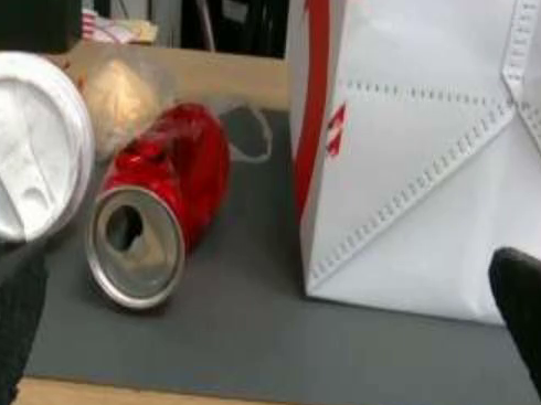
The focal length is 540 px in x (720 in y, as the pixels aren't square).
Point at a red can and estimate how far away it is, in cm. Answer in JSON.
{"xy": [162, 191], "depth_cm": 27.7}
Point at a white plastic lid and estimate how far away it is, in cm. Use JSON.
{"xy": [16, 125], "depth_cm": 31.0}
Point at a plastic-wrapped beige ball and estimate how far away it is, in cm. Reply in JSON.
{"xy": [122, 99], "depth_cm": 45.2}
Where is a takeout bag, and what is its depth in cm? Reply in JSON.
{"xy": [519, 44], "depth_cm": 26.6}
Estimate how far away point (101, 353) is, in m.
0.267
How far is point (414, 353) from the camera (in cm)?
28.2
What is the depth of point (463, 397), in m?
0.258
